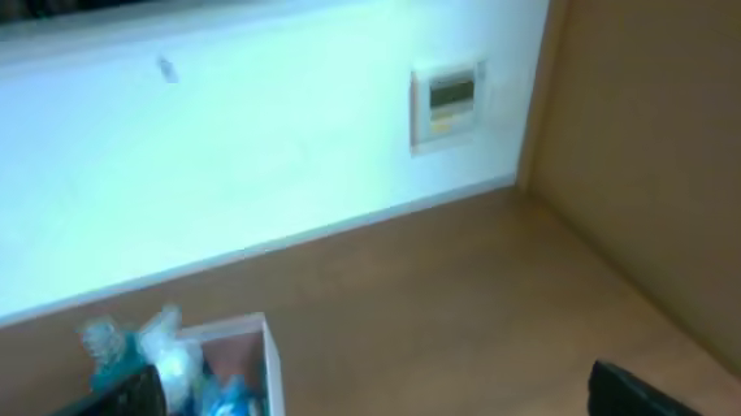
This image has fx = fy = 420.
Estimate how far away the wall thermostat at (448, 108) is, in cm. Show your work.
Real span ≈ 13.0 cm
Opposite edges: (448, 65), (448, 141)
Span in pixels = 141 - 65 = 76 px
Depth = focal length * real span / span in pixels = 420 * 13.0 / 76 = 71.8 cm
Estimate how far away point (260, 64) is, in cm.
58.4
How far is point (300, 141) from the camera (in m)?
0.677
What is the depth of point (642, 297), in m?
0.618
